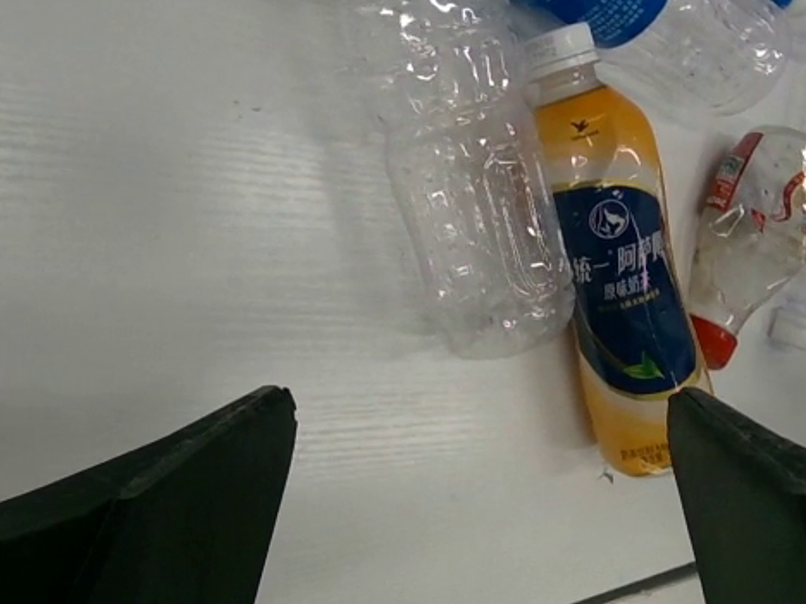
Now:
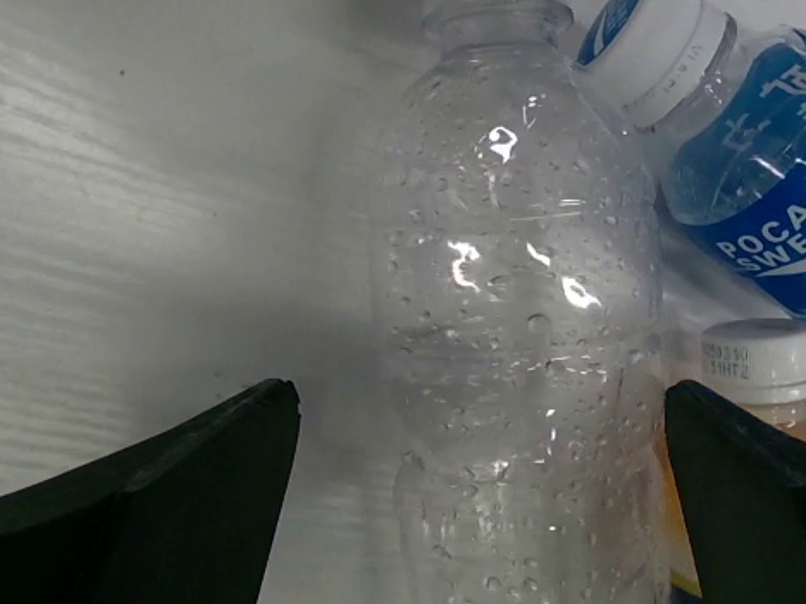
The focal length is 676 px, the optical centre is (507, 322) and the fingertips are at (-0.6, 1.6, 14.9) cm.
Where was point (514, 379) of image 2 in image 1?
[430, 65]
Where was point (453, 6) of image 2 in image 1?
out of view
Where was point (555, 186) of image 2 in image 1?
out of view
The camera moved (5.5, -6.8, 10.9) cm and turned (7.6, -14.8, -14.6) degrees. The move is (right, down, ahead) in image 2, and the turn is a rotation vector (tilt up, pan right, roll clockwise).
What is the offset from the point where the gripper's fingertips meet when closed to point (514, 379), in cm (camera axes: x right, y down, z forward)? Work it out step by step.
In image 1: (430, 65)
Lens distortion: small
Corrected for the turn = (430, 65) rotated by (-7.6, 14.8, 14.6) degrees = (658, 171)
Shift in y = 171 - 379 = -208 px
Pixels from centre = 171 - 322 = -151 px
Depth = (focal length * move down - pixels from centre * move ahead) / shift = (676 * (-6.8) - (-151) * 10.9) / (-208) = (-4596.8 - (-1645.9)) / (-208) = -2950.9 / (-208) = 14.2 cm
Right of the camera = (x - centre x) * depth / focal length = (514 - 507) * 14.2 / 676 = 0.1 cm
Down from the camera = (y - centre y) * depth / focal length = (379 - 322) * 14.2 / 676 = 1.2 cm
From the fingertips = (right, down, depth) - fingertips = (0.1, 1.2, 14.2) - (-0.6, 1.6, 14.9) = (0.7, -0.4, -0.7) cm
Is that point where the fingertips would close? yes
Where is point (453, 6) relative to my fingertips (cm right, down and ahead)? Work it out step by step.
In image 1: out of view, so can't triangulate
Estimated depth ≈ 13.6 cm
Right of the camera = (x - centre x) * depth / focal length = (453 - 507) * 13.6 / 676 = -1.1 cm
Down from the camera = (y - centre y) * depth / focal length = (6 - 322) * 13.6 / 676 = -6.4 cm
From the fingertips = (right, down, depth) - fingertips = (-1.1, -6.4, 13.6) - (-0.6, 1.6, 14.9) = (-0.5, -8.0, -1.3) cm
Is that point where the fingertips would close? no
